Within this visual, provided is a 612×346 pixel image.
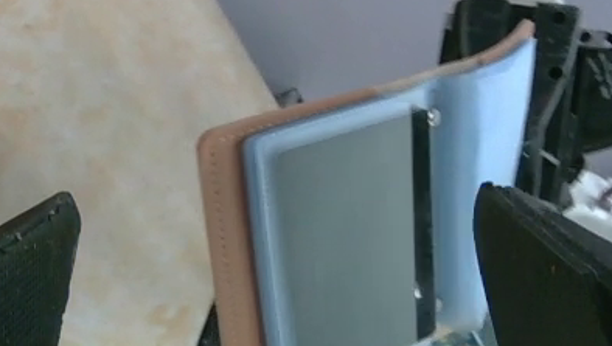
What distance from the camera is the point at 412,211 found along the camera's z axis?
0.227 meters

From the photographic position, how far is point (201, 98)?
0.627m

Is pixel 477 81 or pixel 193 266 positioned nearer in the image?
pixel 477 81

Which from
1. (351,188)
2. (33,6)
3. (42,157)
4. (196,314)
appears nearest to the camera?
(351,188)

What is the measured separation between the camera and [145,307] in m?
0.457

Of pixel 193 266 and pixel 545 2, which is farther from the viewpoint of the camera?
pixel 193 266

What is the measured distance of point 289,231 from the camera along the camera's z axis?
21.0 cm

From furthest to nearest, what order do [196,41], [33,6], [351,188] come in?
[196,41] → [33,6] → [351,188]

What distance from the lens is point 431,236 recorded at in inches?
9.23

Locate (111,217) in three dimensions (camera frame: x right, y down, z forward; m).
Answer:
(-0.132, 0.030, 0.454)

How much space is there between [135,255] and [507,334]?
36.9 cm

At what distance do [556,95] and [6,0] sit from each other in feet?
1.125

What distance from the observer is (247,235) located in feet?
0.678

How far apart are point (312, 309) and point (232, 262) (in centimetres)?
3.3

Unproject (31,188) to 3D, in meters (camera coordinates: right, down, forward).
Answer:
(-0.164, 0.009, 0.396)

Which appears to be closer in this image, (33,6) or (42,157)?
(42,157)

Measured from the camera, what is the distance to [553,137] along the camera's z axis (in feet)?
1.067

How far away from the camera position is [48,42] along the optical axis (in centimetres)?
45.2

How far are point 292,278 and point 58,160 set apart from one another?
263 mm

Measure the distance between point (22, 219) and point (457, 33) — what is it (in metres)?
0.269

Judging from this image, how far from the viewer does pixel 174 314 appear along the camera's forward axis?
0.484 meters

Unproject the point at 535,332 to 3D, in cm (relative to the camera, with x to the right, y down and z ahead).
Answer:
(3.9, 2.7, 11.8)

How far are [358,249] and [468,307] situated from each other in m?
0.055
